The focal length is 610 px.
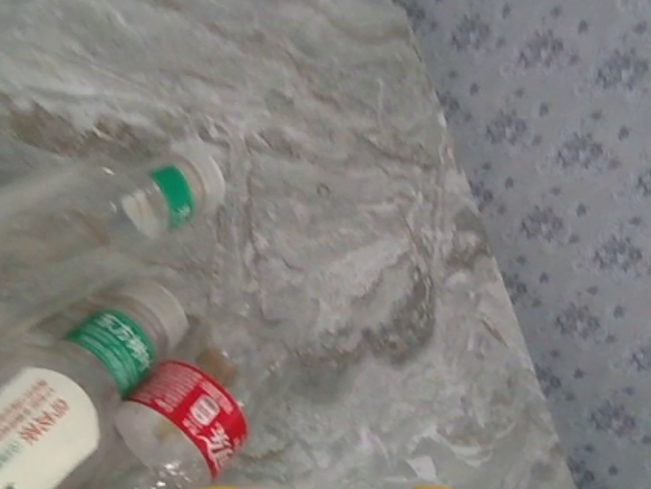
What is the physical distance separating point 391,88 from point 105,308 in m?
0.409

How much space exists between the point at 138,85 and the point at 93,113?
0.140ft

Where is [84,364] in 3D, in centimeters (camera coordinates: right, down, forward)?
(-10.5, 5.2, 25.8)

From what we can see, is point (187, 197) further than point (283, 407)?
No

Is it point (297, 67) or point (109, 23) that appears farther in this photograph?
point (297, 67)

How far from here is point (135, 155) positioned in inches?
14.86

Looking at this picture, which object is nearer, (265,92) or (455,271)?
(265,92)

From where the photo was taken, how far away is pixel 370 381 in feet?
1.505

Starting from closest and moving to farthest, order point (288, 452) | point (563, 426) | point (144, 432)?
point (144, 432) → point (288, 452) → point (563, 426)

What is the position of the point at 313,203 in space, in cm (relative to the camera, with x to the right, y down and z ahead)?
(-1.0, -3.1, 47.7)

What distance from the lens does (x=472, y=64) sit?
713mm

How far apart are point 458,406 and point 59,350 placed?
367 millimetres

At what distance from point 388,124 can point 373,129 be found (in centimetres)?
2.7

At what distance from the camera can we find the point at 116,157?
367 millimetres

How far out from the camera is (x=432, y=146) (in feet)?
2.075

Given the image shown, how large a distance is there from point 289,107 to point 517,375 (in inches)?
13.72

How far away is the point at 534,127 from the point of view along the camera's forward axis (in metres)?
0.677

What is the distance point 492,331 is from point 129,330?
413 millimetres

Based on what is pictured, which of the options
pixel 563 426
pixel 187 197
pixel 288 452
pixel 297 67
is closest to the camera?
pixel 187 197

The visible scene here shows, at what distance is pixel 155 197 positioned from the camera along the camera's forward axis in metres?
0.320

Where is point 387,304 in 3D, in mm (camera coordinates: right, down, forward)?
(51, 50, 502)

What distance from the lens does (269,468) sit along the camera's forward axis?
370mm

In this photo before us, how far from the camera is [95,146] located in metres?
0.360
